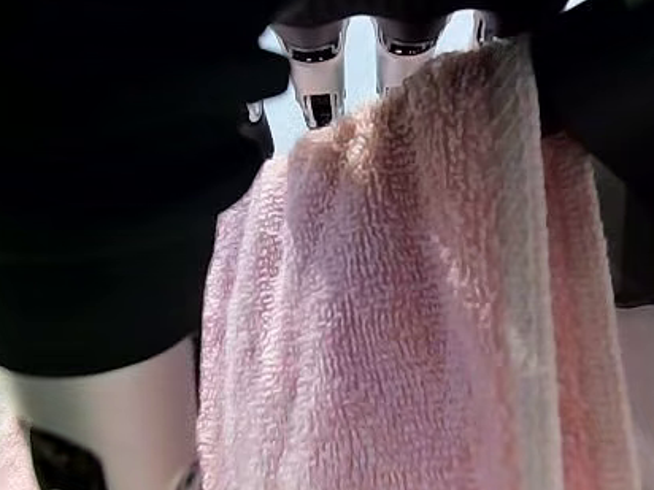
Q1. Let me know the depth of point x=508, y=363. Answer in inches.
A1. 4 in.

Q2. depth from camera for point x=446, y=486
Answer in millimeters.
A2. 104 mm.

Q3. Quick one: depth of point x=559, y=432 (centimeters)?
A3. 10 cm.

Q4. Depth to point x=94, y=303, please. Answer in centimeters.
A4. 6 cm.

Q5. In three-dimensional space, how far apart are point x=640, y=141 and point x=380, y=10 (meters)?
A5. 0.07 m.

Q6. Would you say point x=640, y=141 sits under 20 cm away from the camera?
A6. Yes.

